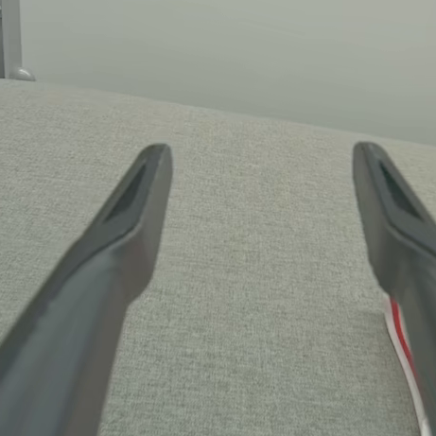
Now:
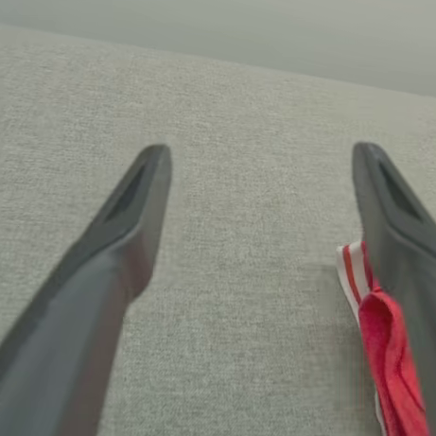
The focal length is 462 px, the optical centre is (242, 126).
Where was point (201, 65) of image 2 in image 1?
[301, 131]
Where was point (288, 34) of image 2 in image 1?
[371, 100]
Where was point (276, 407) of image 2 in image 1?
[398, 420]
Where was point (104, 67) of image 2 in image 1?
[223, 133]
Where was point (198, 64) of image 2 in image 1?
[298, 130]
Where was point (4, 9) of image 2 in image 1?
[121, 81]
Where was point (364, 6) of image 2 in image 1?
out of view
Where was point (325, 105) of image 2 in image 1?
[415, 167]
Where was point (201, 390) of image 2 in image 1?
[336, 400]
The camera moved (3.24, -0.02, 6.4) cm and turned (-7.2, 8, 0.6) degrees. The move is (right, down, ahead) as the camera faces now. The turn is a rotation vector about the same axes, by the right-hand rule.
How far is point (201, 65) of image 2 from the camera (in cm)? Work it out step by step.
Same point in image 1: (301, 131)
Lens distortion: small
With the camera's turn undone = (301, 131) rotated by (7.2, -8, -0.6) degrees = (236, 73)
Shift in x = 236 - 201 = 35 px
Pixels from centre = 236 - 242 = -6 px
Depth = (focal length * move right - pixels from centre * move ahead) / shift = (462 * 3.24 - (-6) * 6.4) / 35 = (1496.88 - (-38.4)) / 35 = 1535.28 / 35 = 43.9 cm
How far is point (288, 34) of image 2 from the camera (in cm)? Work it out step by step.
Same point in image 1: (371, 100)
Lens distortion: small
With the camera's turn undone = (371, 100) rotated by (7.2, -8, -0.6) degrees = (304, 42)
Shift in x = 304 - 288 = 16 px
Pixels from centre = 304 - 242 = 62 px
Depth = (focal length * move right - pixels from centre * move ahead) / shift = (462 * 3.24 - 62 * 6.4) / 16 = (1496.88 - 396.8) / 16 = 1100.08 / 16 = 68.8 cm
